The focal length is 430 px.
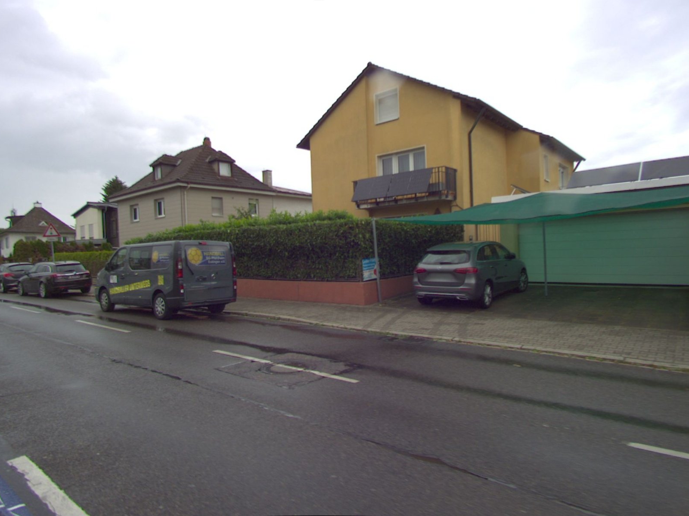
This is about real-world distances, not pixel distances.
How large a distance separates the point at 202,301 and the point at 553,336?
7726mm

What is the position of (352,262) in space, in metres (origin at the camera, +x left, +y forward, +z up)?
(-0.19, 11.95, -0.12)

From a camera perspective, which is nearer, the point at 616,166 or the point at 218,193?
the point at 616,166

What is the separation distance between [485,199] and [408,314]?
33.1 feet

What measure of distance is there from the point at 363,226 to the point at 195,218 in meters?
20.1

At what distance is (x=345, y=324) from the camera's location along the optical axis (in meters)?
9.71

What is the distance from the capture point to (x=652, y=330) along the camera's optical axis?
790 cm

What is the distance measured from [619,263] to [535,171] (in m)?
8.39

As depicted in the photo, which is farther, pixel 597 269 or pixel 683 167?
pixel 597 269

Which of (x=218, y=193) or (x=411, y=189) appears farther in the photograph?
(x=218, y=193)

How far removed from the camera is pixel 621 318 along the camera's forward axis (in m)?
8.79

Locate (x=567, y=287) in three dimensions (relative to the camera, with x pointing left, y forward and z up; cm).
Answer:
(-678, 1350, -89)

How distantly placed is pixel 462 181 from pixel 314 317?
9220 mm

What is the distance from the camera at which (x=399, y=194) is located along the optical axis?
16.7 meters

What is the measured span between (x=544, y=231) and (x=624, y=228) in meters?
2.08

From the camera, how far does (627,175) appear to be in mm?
12573

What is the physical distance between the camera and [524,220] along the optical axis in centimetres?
979

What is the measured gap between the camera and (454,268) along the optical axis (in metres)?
10.1

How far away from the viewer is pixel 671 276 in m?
12.2

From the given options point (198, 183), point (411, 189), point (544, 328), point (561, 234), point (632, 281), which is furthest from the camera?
point (198, 183)

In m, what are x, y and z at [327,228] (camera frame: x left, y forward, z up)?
(0.50, 12.09, 0.81)

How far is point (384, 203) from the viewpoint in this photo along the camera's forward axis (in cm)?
1955

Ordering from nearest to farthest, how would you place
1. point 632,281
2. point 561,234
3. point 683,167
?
point 683,167 → point 632,281 → point 561,234
